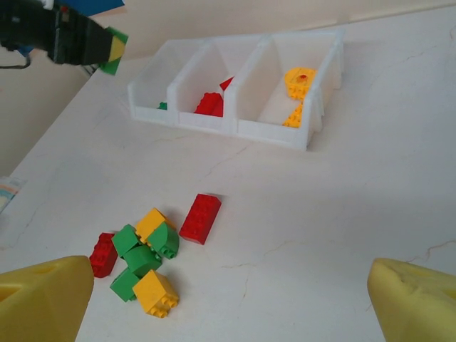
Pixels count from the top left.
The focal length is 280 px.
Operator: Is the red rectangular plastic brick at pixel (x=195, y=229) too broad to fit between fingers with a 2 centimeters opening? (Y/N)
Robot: Y.
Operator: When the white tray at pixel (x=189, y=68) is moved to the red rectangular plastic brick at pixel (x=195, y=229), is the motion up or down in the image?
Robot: Down.
